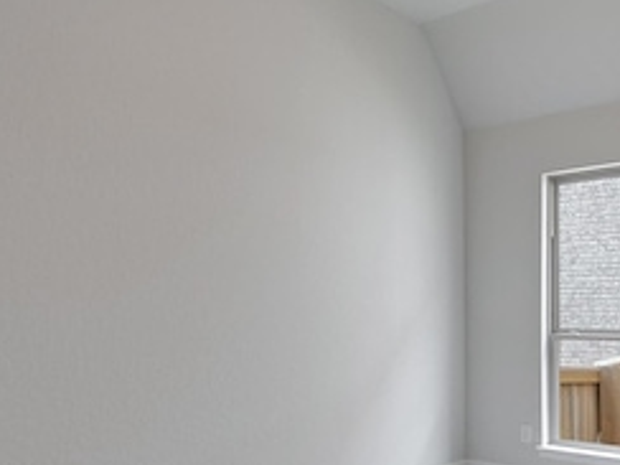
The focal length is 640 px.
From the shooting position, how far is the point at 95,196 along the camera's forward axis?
259 cm

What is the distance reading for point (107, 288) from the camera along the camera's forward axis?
257 cm

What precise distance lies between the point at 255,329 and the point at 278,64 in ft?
4.11

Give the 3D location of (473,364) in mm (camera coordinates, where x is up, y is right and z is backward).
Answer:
(-877, 1101, -4017)

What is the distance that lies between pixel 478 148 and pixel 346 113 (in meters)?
1.12

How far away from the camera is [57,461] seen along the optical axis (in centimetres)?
238

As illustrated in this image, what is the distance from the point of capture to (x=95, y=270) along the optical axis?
255 cm

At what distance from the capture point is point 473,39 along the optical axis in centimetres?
376

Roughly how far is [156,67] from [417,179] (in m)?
1.66

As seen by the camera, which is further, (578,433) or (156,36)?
(578,433)

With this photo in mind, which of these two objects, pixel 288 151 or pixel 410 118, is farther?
pixel 410 118

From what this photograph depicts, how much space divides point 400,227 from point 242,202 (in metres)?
1.08

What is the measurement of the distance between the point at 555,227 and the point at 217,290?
2.17m

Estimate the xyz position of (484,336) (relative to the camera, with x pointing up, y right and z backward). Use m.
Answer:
(-0.68, 1.16, -3.98)

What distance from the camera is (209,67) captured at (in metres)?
2.97

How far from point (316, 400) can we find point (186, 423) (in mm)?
716

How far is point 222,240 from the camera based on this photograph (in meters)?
2.92

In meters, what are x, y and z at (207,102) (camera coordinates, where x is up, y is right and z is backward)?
(0.53, -0.39, -2.94)

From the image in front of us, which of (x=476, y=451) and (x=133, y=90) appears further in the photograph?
(x=476, y=451)

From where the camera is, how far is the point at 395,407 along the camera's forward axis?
11.6ft

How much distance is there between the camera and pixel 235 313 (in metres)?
2.93
